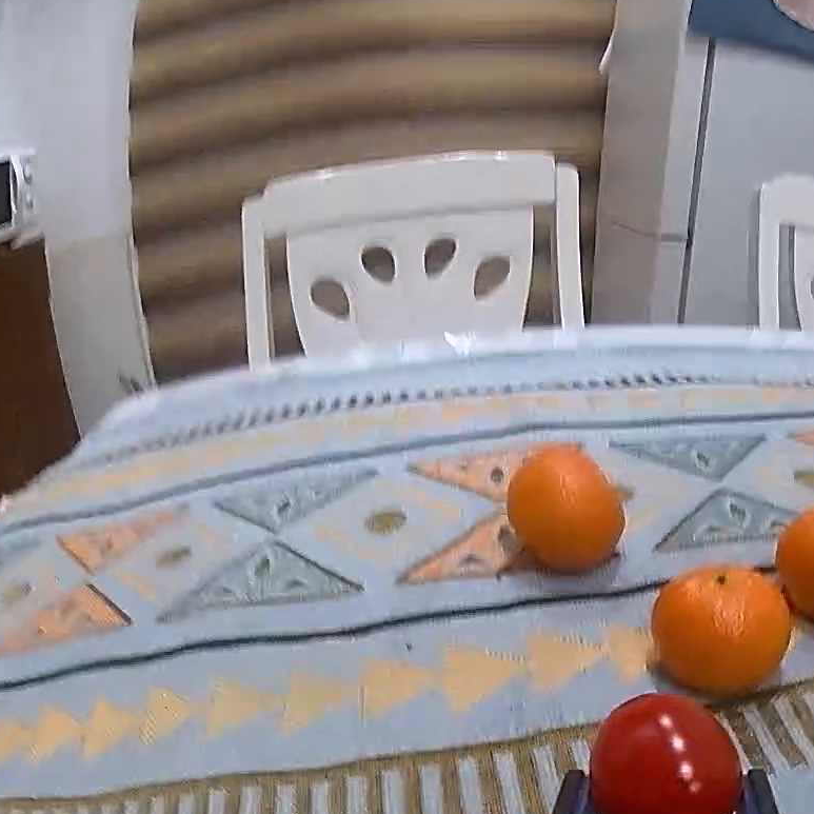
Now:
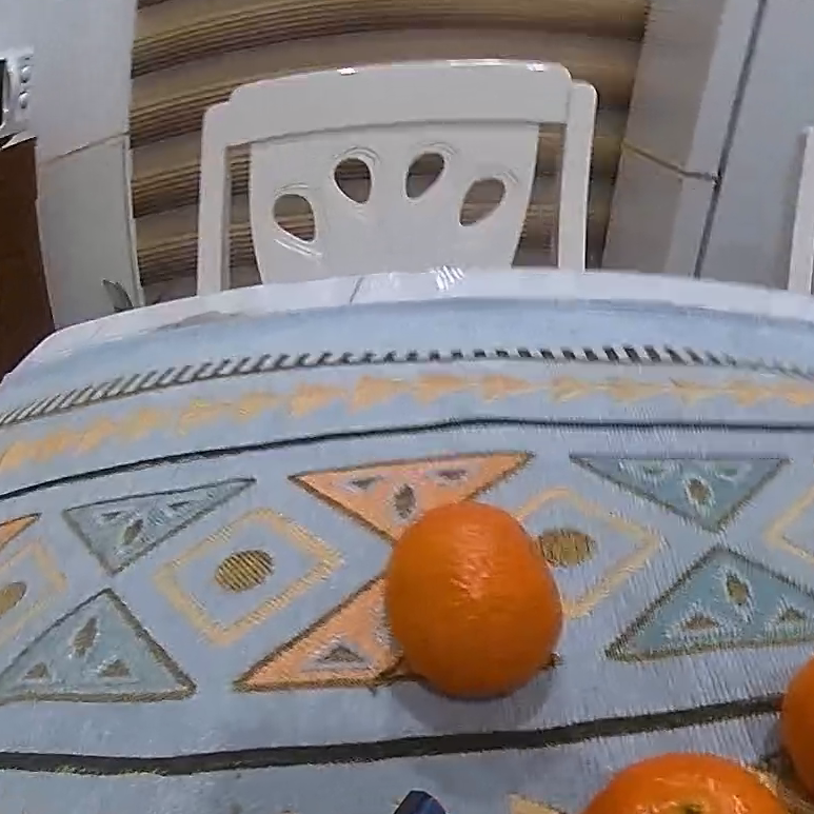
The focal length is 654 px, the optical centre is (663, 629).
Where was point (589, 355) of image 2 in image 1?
[608, 383]
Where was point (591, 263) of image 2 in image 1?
[589, 322]
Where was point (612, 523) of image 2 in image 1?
[645, 481]
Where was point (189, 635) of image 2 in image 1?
[350, 560]
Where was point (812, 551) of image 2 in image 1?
[788, 488]
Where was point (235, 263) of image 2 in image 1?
[278, 340]
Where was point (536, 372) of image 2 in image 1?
[573, 394]
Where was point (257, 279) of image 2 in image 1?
[301, 351]
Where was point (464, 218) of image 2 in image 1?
[477, 292]
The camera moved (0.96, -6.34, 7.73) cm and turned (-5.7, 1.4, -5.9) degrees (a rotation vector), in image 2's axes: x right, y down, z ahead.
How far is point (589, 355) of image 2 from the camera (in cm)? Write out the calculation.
Match in image 1: (608, 383)
Lens distortion: too large to triangulate
Estimated depth ≈ 29.0 cm
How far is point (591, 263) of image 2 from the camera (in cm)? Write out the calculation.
Match in image 1: (589, 322)
Lens distortion: too large to triangulate
Estimated depth ≈ 146.4 cm
